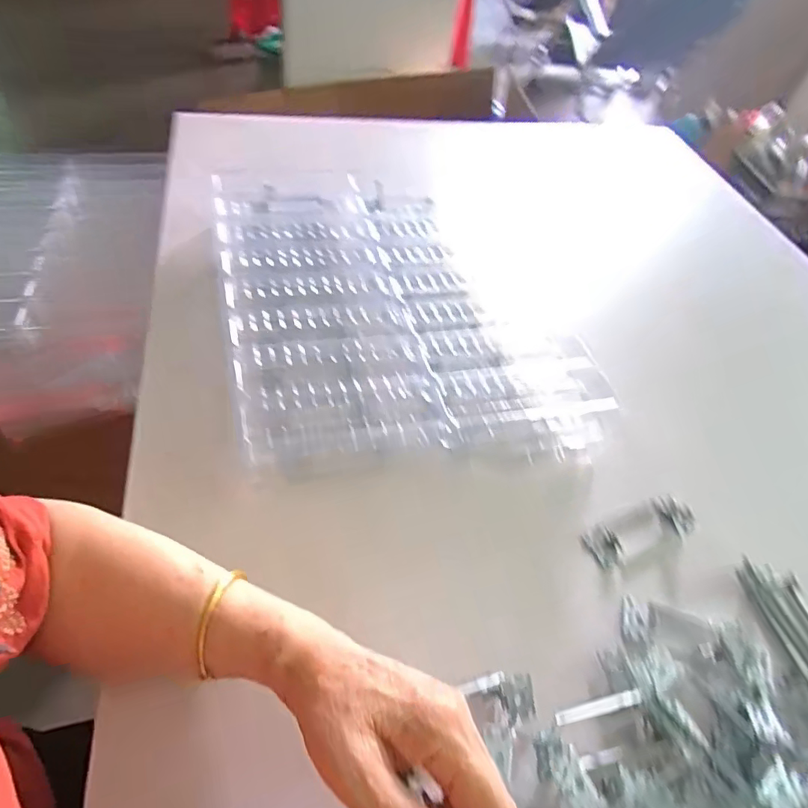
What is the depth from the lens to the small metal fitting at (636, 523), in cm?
45.7
